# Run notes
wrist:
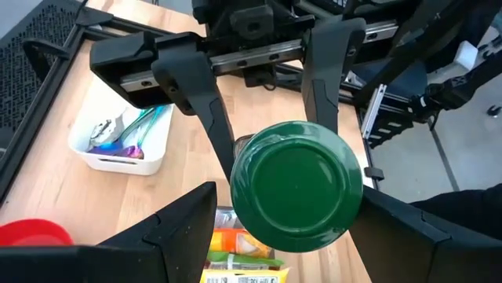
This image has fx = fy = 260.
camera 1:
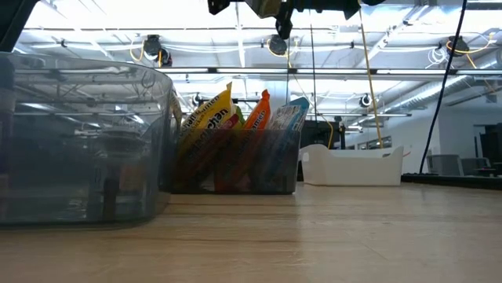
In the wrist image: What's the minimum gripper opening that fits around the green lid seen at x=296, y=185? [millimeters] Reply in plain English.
To grasp the green lid seen at x=296, y=185, the gripper must open about 44 mm.

